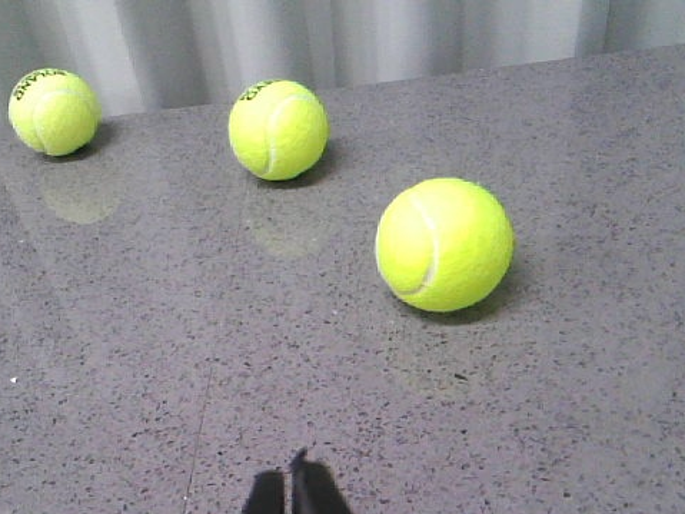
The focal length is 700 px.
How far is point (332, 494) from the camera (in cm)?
10.2
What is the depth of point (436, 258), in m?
0.332
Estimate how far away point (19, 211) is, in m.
0.522
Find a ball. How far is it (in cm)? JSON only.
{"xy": [445, 232], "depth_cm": 33.0}
